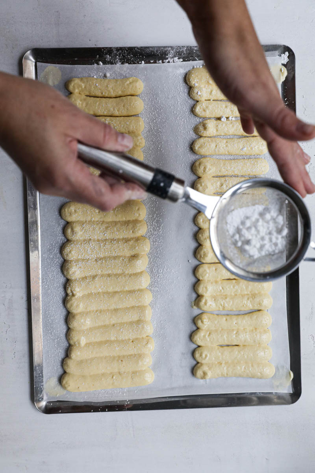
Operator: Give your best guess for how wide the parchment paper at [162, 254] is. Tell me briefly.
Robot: Measured across, the parchment paper at [162, 254] comes to 27.6 cm.
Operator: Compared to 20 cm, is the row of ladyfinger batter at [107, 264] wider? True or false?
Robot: False.
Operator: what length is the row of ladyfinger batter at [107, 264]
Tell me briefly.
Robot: Measured end to end, the row of ladyfinger batter at [107, 264] is approximately 34.1 cm.
